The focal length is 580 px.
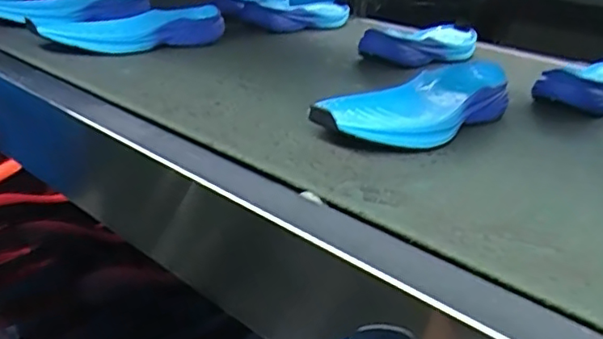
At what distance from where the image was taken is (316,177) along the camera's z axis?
0.454 meters

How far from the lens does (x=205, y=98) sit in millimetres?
610

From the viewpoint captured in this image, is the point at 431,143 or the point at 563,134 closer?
the point at 431,143

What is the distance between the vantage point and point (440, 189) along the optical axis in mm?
452

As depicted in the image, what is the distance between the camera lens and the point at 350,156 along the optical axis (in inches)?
19.91

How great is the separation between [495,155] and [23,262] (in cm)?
92.3

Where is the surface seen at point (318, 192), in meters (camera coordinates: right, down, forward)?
(0.013, 0.017, 0.432)

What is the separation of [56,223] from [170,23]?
0.453 metres

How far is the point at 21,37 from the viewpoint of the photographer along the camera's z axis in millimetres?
813

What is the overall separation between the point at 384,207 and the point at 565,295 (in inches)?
5.29

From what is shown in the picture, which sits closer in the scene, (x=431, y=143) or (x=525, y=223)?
(x=525, y=223)

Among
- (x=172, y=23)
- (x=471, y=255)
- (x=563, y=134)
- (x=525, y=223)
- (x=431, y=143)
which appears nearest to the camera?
(x=471, y=255)

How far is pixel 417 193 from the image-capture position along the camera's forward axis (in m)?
0.442

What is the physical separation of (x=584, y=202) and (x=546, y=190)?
0.028m

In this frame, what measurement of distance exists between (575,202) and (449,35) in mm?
615

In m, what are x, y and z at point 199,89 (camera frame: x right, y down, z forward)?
(-0.111, -0.086, 0.631)

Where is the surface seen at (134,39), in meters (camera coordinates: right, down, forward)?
(-0.220, -0.172, 0.768)

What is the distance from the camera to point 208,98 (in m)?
0.611

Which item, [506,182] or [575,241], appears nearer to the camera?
[575,241]

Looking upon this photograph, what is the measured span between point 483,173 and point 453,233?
13.0cm

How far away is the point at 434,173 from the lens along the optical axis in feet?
1.591

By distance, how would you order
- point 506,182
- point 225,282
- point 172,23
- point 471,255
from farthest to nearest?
point 172,23 > point 225,282 > point 506,182 > point 471,255

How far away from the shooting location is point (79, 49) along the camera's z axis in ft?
2.392
